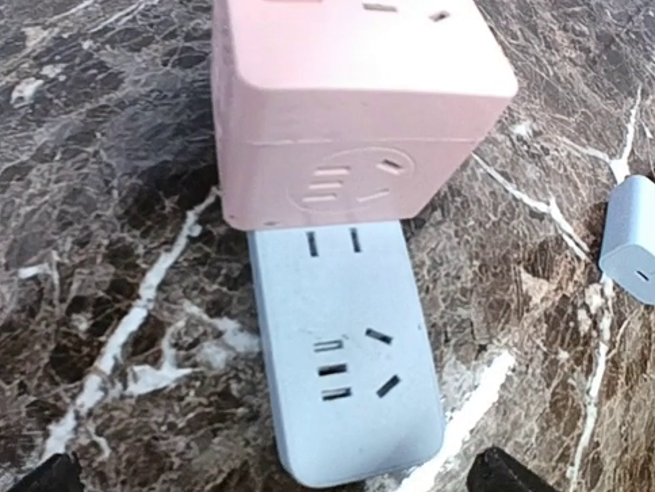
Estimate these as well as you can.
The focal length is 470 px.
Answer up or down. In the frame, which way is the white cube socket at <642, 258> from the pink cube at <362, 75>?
Down.
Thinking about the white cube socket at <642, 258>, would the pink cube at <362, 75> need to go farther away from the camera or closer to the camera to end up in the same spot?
Farther.
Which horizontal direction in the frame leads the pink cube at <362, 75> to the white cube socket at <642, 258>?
Right.
